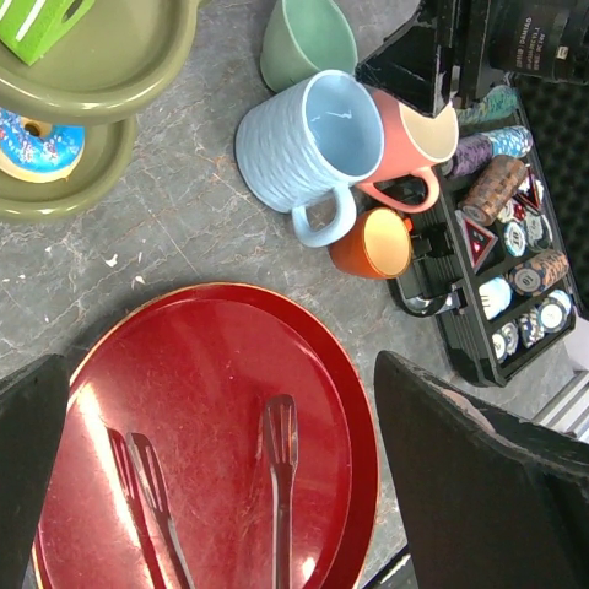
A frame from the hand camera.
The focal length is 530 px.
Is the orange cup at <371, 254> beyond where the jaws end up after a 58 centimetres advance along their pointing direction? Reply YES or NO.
NO
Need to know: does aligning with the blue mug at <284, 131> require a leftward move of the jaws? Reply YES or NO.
NO
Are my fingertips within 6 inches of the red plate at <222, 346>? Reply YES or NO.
NO
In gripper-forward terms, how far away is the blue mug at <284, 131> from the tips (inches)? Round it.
11 inches
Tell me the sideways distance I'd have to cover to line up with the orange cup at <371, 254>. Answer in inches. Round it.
right: 5 inches
